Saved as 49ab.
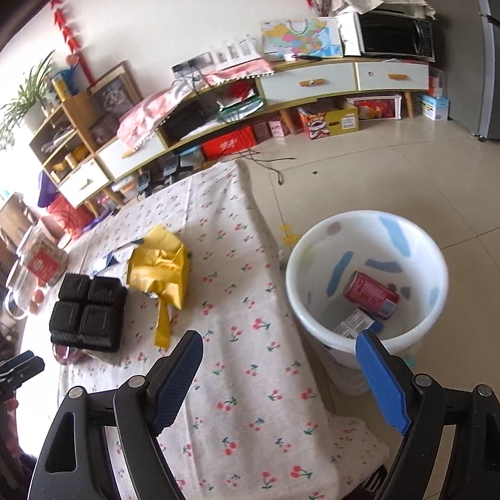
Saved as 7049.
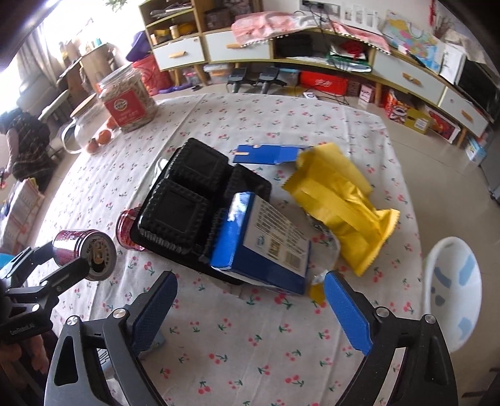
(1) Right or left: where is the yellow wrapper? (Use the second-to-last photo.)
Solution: Left
